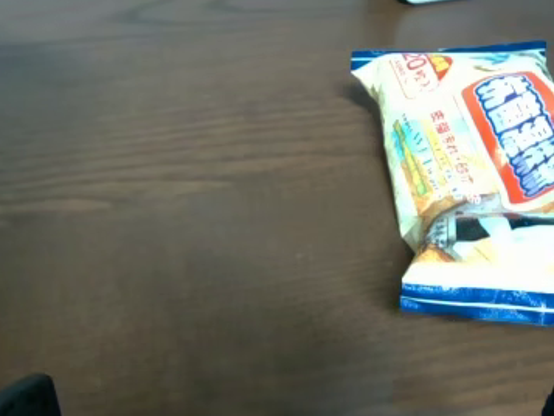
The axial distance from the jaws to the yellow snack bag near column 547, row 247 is 11.3 centimeters.
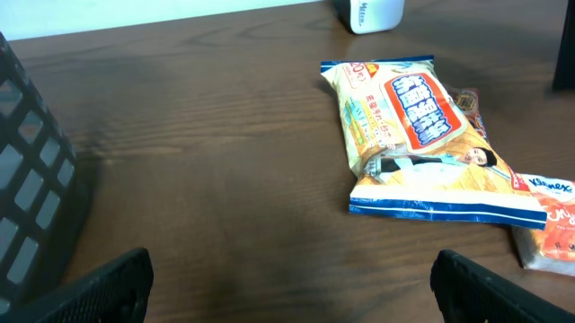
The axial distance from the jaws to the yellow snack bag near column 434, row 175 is 11.3 centimeters.
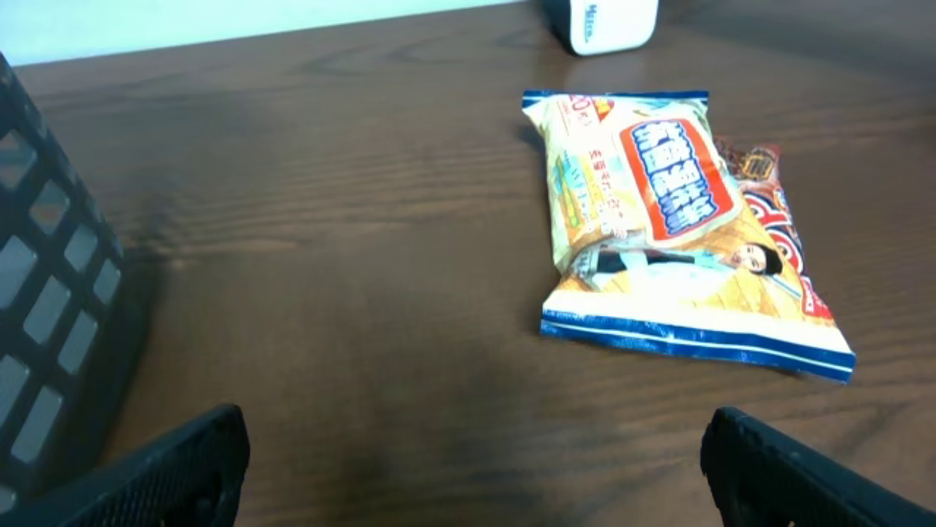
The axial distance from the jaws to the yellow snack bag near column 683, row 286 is 11.3 centimeters.
